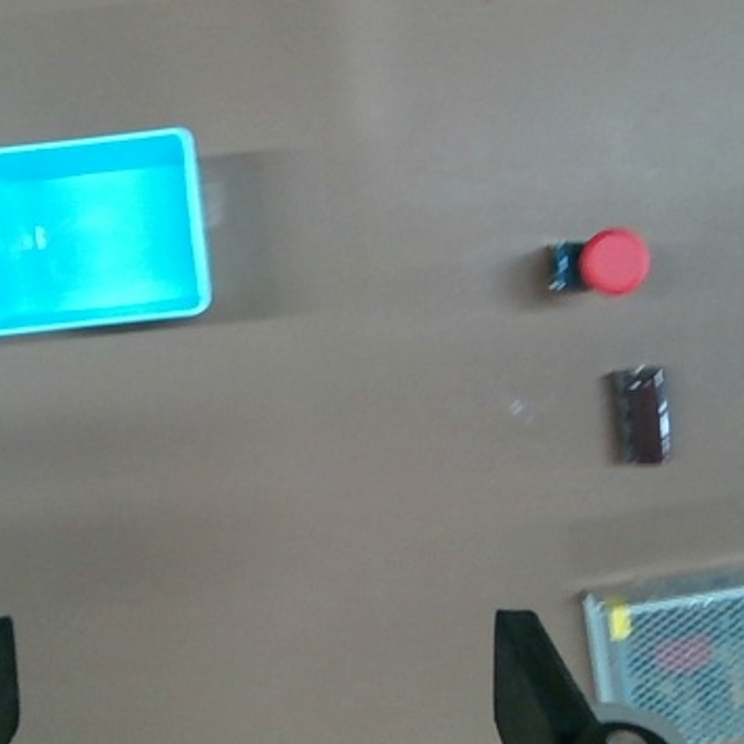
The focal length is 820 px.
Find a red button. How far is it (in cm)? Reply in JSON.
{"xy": [613, 263], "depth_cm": 46.4}
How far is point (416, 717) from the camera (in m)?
0.556
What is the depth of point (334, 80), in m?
0.534
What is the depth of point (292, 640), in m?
0.553
